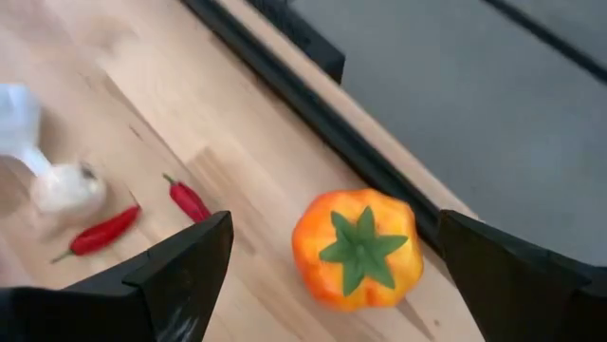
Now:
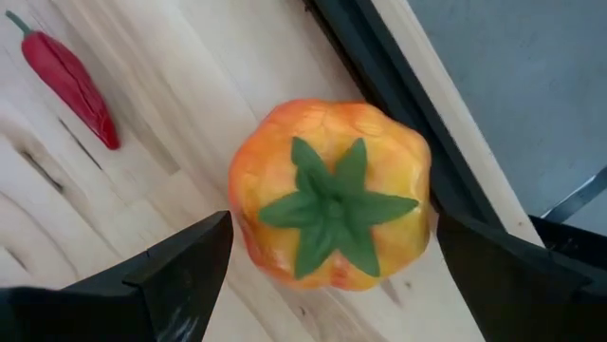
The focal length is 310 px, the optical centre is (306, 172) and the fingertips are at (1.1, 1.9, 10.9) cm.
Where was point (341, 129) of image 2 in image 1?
[357, 203]
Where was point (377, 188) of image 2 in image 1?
[383, 233]
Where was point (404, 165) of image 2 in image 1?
[396, 218]
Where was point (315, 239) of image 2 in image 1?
[352, 269]
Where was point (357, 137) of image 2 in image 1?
[366, 206]
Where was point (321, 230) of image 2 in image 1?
[355, 263]
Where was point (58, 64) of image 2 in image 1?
[189, 198]
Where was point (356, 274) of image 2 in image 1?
[381, 289]
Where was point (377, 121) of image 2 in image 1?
[376, 197]
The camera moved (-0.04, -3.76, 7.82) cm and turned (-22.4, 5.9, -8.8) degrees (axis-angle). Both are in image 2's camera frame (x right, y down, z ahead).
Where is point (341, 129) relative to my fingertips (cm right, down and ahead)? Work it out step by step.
In image 1: (357, 203)
Lens distortion: small
Without the rotation = (357, 203) rotated by (22.4, -5.9, 8.8) degrees = (330, 85)
Disparity in y = 85 − 129 = -44 px
Pixels from centre = 85 − 172 = -87 px
Depth = (focal length × move down − pixels from centre × move ahead) / disparity = (310 × (-3.76) − (-87) × 7.82) / (-44) = (-1165.6 − (-680.34)) / (-44) = -485.26 / (-44) = 11.0 cm
Right of the camera = (x − centre x) × depth / focal length = (341 − 306) × 11.0 / 310 = 1.2 cm
Down from the camera = (y − centre y) × depth / focal length = (129 − 172) × 11.0 / 310 = -1.5 cm
From the fingertips = (right, down, depth) − fingertips = (1.2, -1.5, 11.0) − (1.1, 1.9, 10.9) = (0.1, -3.4, 0.1) cm
Is that point where the fingertips would close? no
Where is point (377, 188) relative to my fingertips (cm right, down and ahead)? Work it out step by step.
In image 1: (383, 233)
Lens distortion: small
Without the rotation = (383, 233) rotated by (22.4, -5.9, 8.8) degrees = (349, 119)
Disparity in y = 119 − 188 = -69 px
Pixels from centre = 119 − 172 = -53 px
Depth = (focal length × move down − pixels from centre × move ahead) / disparity = (310 × (-3.76) − (-53) × 7.82) / (-69) = (-1165.6 − (-414.46)) / (-69) = -751.14 / (-69) = 10.9 cm
Right of the camera = (x − centre x) × depth / focal length = (377 − 306) × 10.9 / 310 = 2.5 cm
Down from the camera = (y − centre y) × depth / focal length = (188 − 172) × 10.9 / 310 = 0.6 cm
From the fingertips = (right, down, depth) − fingertips = (2.5, 0.6, 10.9) − (1.1, 1.9, 10.9) = (1.4, -1.3, 0.0) cm
Is that point where the fingertips would close? maybe
